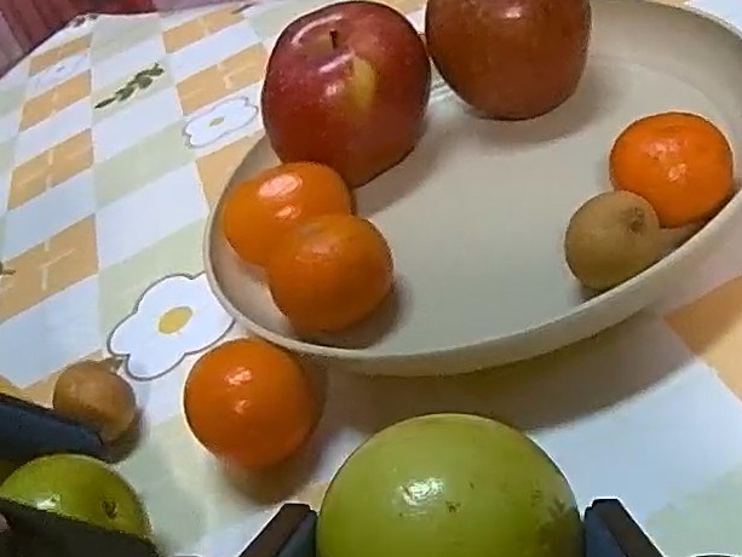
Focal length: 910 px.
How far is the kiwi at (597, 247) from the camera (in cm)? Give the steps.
True span: about 2.8 cm
Edges: (567, 268), (653, 211)
Apparent span = sqrt((653 - 567)^2 + (268 - 211)^2) = 103 px
Depth = focal length * true span / apparent span = 910 * 2.8 / 103 = 24.7 cm
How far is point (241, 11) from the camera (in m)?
0.557
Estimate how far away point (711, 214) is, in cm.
25.3
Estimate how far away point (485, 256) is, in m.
0.284
